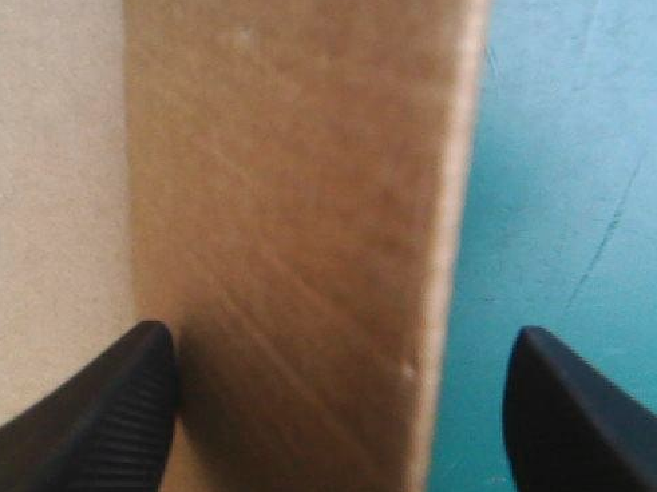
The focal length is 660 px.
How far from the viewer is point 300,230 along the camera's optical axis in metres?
0.091

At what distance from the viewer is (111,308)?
18.1 centimetres

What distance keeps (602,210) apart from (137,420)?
120mm

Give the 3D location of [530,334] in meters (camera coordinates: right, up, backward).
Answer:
(0.035, -0.015, -0.115)

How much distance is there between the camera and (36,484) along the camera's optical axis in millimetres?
72

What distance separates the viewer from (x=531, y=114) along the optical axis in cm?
15.8

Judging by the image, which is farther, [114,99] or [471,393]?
[471,393]

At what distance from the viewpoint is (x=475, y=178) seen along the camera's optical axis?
0.164 m

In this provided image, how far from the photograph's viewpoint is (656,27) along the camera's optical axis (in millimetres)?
149

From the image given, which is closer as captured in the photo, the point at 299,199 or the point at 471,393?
the point at 299,199

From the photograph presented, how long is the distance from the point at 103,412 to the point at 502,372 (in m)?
0.120

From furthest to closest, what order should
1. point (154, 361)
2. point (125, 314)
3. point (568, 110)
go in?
point (125, 314) → point (568, 110) → point (154, 361)

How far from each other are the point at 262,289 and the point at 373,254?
2.9cm

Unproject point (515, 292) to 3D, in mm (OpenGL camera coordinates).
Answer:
(49, -12, -174)

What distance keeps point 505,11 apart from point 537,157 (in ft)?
0.118

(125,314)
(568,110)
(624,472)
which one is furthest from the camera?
(125,314)

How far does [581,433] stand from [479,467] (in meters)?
0.108

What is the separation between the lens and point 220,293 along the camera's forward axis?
11.7 cm

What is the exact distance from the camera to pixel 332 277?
0.086 meters

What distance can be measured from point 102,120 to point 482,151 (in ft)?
0.310

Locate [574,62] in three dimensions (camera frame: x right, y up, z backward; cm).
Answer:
(5.8, 4.3, -15.3)

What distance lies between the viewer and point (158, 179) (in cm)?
14.0

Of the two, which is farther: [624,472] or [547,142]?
[547,142]
